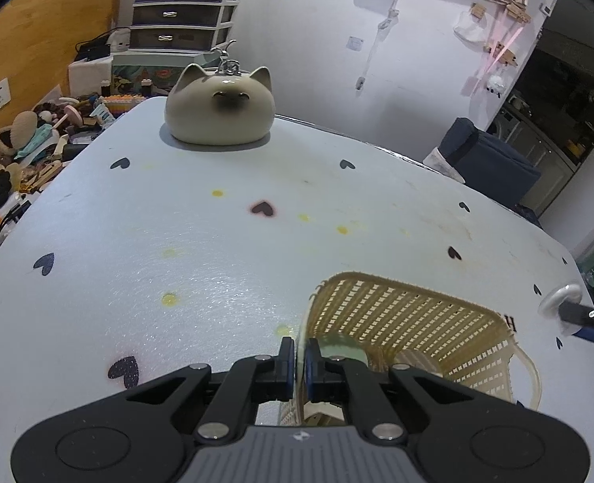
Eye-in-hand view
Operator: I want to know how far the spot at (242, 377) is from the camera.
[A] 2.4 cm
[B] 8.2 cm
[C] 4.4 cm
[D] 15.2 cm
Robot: B
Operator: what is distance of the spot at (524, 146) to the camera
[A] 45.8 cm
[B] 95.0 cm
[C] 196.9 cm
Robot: C
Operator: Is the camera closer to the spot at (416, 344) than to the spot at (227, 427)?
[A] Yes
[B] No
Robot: B
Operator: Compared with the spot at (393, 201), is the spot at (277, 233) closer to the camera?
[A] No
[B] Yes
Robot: B
